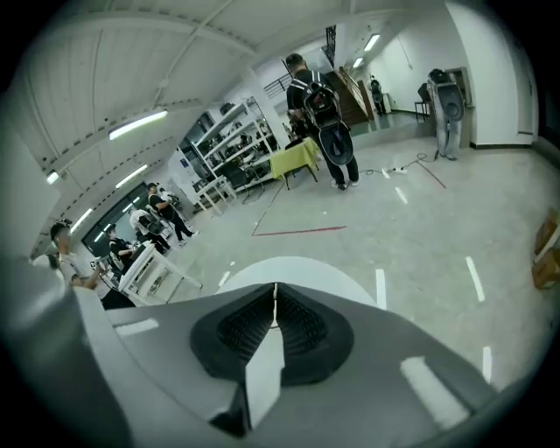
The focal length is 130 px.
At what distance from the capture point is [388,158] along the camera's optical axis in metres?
2.350

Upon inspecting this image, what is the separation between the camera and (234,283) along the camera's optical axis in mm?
531

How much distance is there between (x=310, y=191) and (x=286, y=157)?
888 millimetres

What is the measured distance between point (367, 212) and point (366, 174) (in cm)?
116.5

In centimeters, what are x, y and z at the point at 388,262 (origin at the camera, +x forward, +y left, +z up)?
(106.3, -111.0, -42.4)

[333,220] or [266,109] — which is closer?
[333,220]

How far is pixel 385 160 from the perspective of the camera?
2.344 meters

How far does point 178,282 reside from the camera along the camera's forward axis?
2.339 metres

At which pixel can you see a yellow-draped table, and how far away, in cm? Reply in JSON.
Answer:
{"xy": [293, 159], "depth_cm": 266.2}

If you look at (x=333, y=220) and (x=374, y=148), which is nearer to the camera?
(x=333, y=220)

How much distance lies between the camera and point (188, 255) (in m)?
3.290

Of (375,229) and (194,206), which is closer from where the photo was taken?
(375,229)

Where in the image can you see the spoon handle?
[275,306]

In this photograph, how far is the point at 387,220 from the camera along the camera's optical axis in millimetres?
1406

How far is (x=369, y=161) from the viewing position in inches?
103.03

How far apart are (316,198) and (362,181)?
96.0 cm

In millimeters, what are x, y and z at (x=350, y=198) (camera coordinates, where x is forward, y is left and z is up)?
(2038, -1229, 379)

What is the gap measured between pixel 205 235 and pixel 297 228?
3.023 metres

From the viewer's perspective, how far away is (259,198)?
389.0 cm
